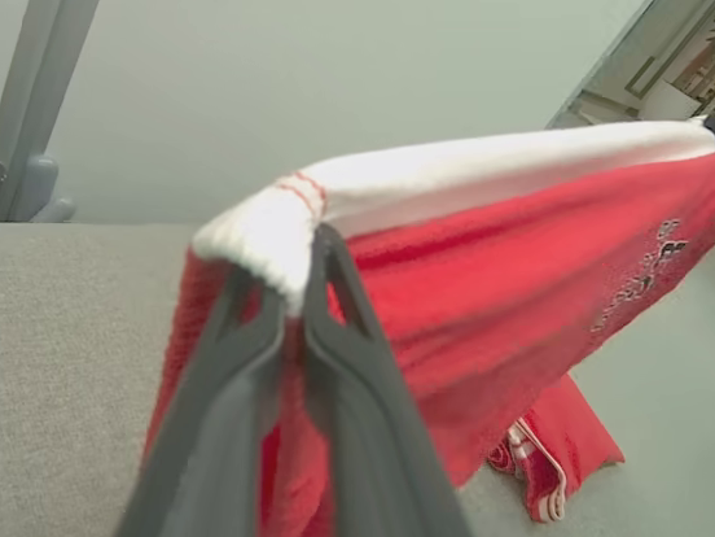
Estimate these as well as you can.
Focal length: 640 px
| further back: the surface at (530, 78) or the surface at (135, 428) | the surface at (530, 78) |
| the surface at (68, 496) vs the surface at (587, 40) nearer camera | the surface at (68, 496) |
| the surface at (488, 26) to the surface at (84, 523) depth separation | 55.6cm |
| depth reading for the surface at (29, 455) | 31.6cm |
